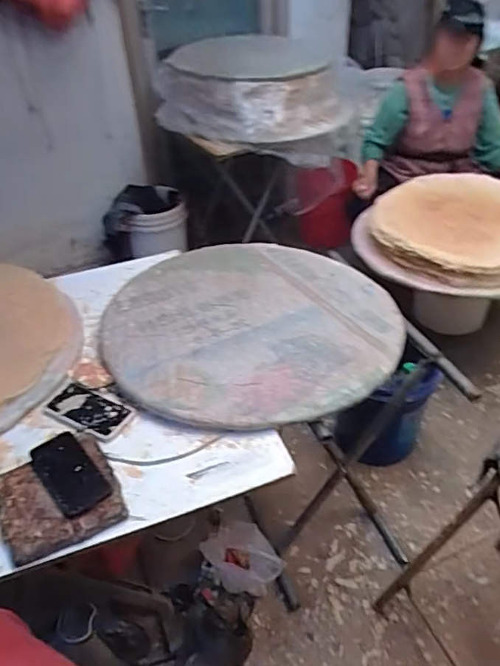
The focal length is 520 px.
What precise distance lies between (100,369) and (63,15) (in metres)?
1.79

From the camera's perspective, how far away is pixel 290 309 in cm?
117.3

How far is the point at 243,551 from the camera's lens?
1284 millimetres

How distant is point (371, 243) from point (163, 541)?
1.25 meters

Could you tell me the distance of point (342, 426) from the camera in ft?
4.27

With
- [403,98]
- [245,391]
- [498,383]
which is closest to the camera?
[245,391]

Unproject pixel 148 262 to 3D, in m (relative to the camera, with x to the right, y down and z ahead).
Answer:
(-0.271, -0.188, 1.388)

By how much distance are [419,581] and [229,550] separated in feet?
1.70

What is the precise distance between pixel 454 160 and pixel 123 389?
1917 mm

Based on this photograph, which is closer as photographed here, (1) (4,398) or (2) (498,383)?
(1) (4,398)

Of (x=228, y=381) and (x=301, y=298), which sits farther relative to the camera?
(x=301, y=298)

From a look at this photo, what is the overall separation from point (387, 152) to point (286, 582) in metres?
1.77

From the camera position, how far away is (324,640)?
1274 mm

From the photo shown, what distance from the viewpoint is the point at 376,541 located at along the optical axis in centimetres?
147.0

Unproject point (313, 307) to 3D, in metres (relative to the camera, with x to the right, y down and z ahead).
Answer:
(0.143, -0.058, 1.178)

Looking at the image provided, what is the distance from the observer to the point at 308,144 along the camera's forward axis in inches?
82.33

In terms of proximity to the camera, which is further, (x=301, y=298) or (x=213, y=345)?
(x=301, y=298)

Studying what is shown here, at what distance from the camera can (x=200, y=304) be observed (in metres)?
1.19

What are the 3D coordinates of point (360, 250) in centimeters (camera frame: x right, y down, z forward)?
(42.6, -31.5, 199.2)

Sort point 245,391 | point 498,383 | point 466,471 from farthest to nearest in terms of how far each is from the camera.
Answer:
point 498,383
point 466,471
point 245,391

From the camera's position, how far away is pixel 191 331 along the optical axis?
1.10m

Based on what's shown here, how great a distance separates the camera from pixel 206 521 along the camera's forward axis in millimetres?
1502

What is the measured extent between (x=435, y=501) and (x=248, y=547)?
62.8cm
